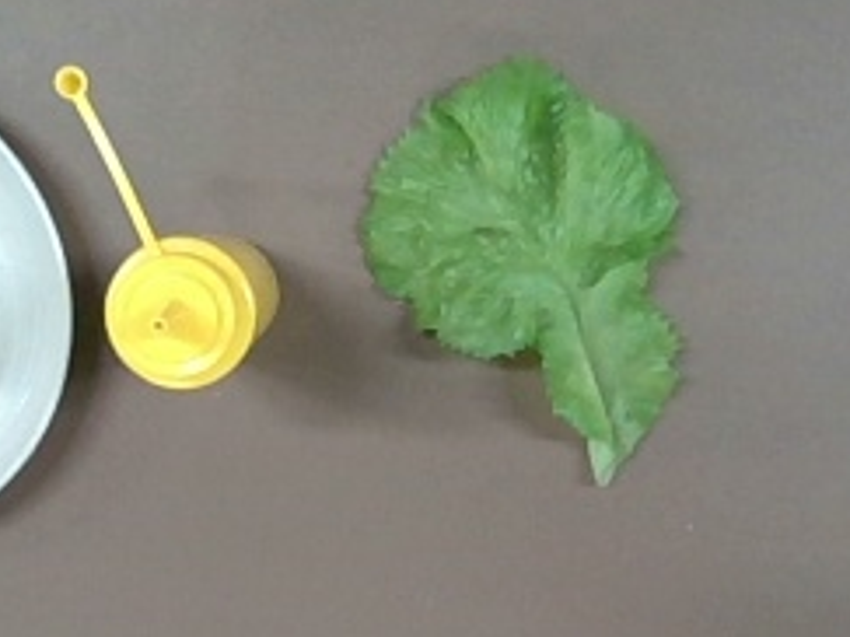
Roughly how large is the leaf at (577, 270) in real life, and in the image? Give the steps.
Physical size: about 14.1 cm
Edges: (411, 127), (676, 355)
Size in pixels = sqrt((676 - 411)^2 + (355 - 127)^2) = 350 px
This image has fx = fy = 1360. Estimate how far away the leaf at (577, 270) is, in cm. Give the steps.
Distance from the camera = focal length * physical size / size in pixels = 1360 * 14.1 / 350 = 54.8 cm
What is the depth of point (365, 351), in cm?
56.5
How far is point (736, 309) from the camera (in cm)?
55.4
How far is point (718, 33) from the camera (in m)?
0.533
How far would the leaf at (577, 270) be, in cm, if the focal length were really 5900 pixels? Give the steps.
Distance from the camera = focal length * physical size / size in pixels = 5900 * 14.1 / 350 = 237.7 cm
